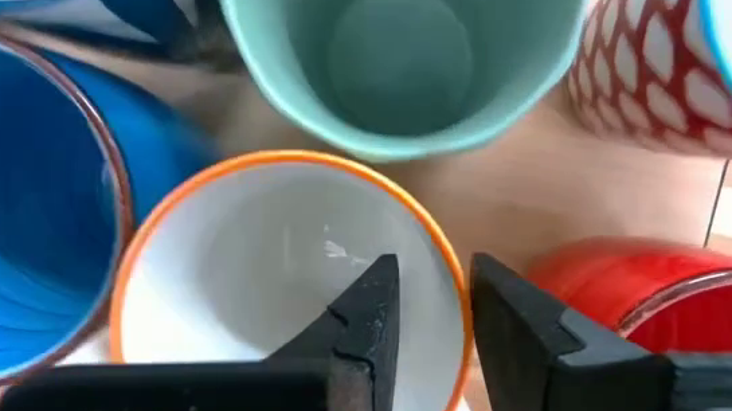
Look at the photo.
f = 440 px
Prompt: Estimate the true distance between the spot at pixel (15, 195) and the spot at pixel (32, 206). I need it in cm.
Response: 0.7cm.

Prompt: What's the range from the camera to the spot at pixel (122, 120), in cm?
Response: 11.3cm.

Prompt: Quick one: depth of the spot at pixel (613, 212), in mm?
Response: 197mm.

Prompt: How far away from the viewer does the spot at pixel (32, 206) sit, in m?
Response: 0.173m.

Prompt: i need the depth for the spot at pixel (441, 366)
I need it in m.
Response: 0.103m.

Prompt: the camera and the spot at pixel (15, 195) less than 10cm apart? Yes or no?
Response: No.

